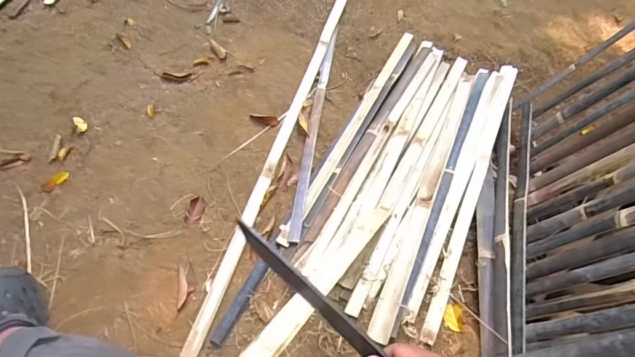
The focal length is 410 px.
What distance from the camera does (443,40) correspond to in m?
1.427

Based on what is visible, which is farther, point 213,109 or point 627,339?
point 213,109

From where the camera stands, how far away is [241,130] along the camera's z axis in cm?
113.4

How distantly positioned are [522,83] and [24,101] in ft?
4.992

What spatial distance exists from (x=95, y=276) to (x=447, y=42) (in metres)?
1.267

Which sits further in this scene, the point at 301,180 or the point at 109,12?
the point at 109,12

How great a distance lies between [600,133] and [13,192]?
1.391m

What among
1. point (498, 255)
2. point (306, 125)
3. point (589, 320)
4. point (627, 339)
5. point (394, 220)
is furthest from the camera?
point (306, 125)

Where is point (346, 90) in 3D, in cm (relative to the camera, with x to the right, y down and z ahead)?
(8.8, -27.0, 127.6)

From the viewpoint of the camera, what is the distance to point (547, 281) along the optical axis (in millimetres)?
835

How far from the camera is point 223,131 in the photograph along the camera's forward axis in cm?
112.9

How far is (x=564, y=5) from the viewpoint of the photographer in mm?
1655

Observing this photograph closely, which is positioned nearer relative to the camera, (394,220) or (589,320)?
(589,320)

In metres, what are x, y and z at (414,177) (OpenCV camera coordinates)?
(0.249, -0.002, 1.067)

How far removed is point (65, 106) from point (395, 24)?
1073 millimetres

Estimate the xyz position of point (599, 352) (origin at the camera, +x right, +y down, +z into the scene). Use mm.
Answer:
(415, 257, 612)

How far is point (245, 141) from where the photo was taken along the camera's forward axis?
43.91 inches

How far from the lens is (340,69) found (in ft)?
4.315

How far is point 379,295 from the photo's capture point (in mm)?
884

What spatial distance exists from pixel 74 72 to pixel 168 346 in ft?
2.919

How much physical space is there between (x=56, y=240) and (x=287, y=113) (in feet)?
2.113

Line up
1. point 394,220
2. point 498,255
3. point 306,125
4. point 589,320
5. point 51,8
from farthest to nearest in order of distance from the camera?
point 51,8 > point 306,125 > point 394,220 > point 498,255 > point 589,320

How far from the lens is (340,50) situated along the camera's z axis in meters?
1.352
